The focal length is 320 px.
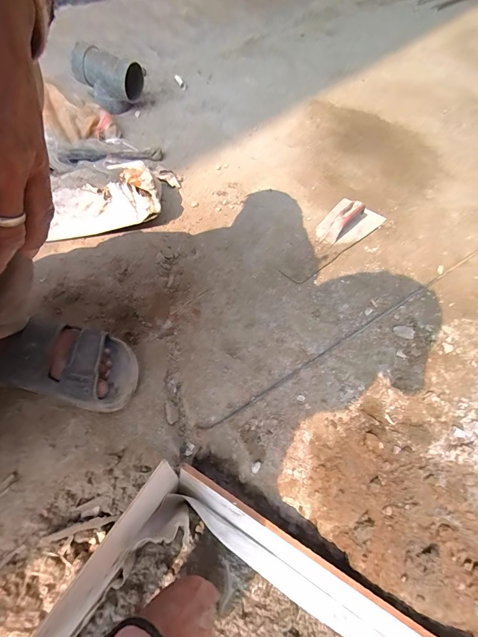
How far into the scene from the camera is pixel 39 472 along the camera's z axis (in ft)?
1.361

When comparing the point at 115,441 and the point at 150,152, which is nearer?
the point at 115,441

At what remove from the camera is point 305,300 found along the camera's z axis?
0.589m

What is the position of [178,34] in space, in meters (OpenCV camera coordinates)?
(-0.234, -1.104, 1.241)

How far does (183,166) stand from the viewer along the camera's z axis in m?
0.802

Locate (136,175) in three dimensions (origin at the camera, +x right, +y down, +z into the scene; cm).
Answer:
(-20.9, -29.4, 65.4)

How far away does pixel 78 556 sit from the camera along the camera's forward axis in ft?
1.381

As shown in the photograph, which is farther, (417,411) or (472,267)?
(472,267)

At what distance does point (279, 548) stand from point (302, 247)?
0.519 meters

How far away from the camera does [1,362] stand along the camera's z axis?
42.5cm

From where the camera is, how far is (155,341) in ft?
1.740

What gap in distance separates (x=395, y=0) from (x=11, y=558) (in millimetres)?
2733

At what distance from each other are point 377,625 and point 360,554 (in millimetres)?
116

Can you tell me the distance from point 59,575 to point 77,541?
0.037m

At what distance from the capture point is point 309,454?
44.4 cm

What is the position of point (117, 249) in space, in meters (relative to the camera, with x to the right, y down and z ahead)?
(-0.246, -0.140, 0.645)

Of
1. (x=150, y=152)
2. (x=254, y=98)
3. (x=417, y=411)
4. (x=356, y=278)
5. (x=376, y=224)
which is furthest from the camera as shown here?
(x=254, y=98)

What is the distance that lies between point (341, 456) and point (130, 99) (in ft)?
3.335

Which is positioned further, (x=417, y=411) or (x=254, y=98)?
(x=254, y=98)

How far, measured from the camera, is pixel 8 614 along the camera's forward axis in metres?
0.362

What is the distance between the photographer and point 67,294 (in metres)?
0.568

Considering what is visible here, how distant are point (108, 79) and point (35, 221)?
93.3 centimetres

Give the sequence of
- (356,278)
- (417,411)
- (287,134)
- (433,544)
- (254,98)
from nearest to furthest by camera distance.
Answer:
(433,544) → (417,411) → (356,278) → (287,134) → (254,98)
